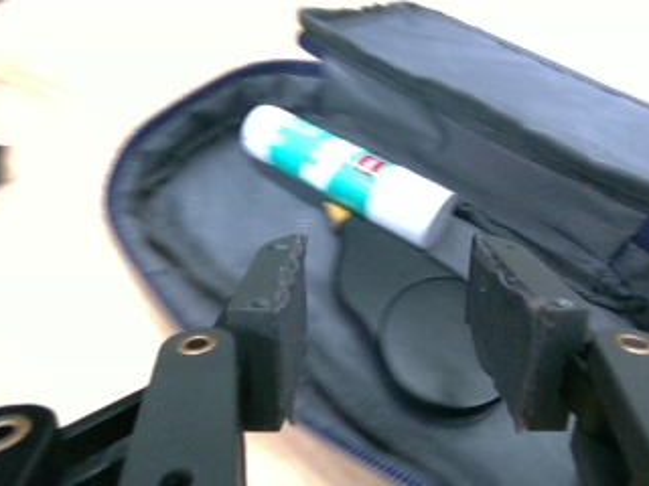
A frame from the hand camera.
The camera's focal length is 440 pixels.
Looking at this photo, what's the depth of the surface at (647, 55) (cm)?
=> About 23.0 cm from the camera.
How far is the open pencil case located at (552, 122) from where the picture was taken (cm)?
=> 15.8 cm or so.
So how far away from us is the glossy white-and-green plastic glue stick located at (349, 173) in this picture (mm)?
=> I'd say 178 mm.
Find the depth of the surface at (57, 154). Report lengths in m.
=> Looks like 0.259 m.
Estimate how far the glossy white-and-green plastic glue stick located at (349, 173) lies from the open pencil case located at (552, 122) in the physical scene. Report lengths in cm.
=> They're about 7.9 cm apart.
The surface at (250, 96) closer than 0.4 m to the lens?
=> yes
